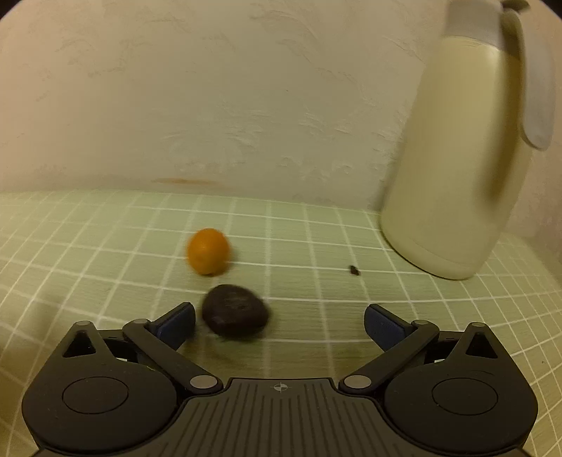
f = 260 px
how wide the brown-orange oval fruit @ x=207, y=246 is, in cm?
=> 3.2 cm
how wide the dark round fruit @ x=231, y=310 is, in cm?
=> 3.9 cm
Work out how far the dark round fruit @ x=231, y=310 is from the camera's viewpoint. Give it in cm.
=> 14.2 cm
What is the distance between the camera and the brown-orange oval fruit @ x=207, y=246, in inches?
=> 7.0 in
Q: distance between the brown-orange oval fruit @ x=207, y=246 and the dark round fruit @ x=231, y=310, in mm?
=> 56 mm
